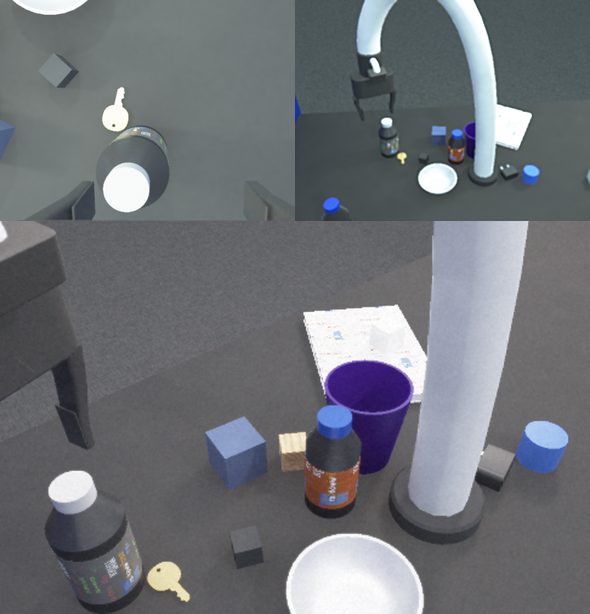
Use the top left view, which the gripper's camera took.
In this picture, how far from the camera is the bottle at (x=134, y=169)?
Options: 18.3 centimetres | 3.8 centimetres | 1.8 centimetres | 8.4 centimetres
18.3 centimetres
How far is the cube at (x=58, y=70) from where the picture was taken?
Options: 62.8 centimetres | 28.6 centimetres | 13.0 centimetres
28.6 centimetres
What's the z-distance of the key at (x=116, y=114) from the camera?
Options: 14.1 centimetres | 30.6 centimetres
30.6 centimetres
